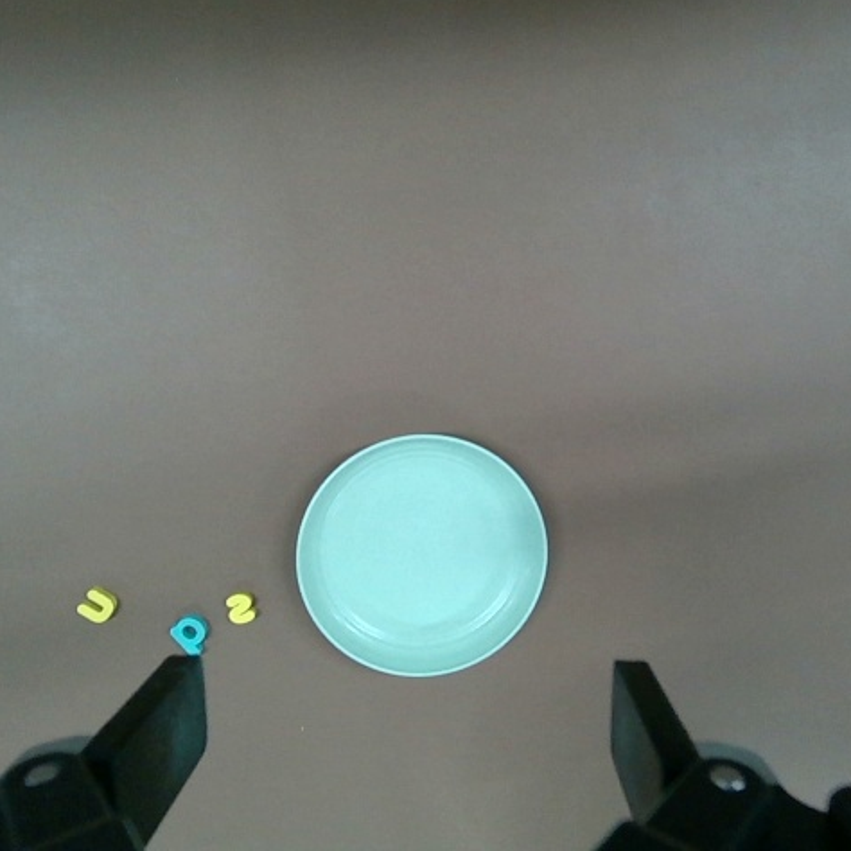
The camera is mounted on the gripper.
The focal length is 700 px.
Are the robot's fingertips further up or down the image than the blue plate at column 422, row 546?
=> down
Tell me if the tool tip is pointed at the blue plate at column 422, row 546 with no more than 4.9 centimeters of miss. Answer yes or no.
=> no
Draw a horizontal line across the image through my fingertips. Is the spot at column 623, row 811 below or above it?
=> below
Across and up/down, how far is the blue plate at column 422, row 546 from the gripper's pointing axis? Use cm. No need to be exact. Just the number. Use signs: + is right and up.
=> [-2, -9]
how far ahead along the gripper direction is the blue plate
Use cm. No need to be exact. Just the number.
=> 40
